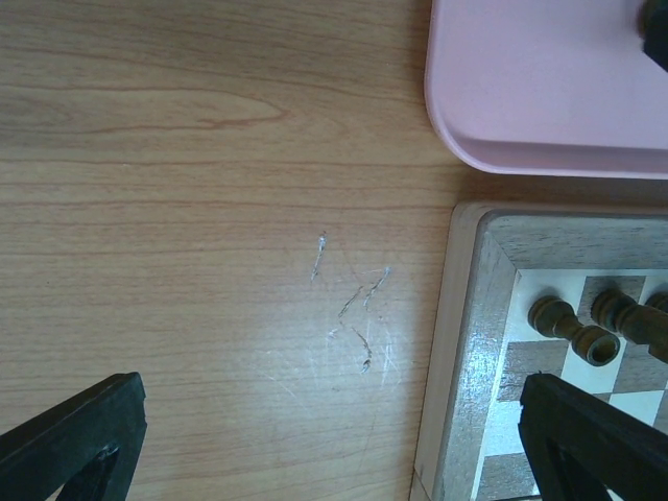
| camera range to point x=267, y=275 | 6.7 inches. |
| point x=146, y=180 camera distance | 5.9 inches. |
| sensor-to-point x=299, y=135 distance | 6.1 inches. |
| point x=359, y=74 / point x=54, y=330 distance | 6.1 inches. |
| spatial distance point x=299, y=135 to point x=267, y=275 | 2.3 inches. |
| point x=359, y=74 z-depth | 6.0 inches. |
